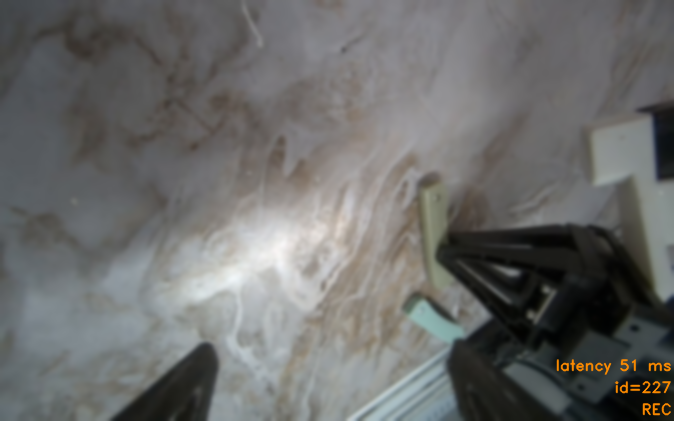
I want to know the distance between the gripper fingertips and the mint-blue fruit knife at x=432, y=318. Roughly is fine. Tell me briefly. 17 cm away.
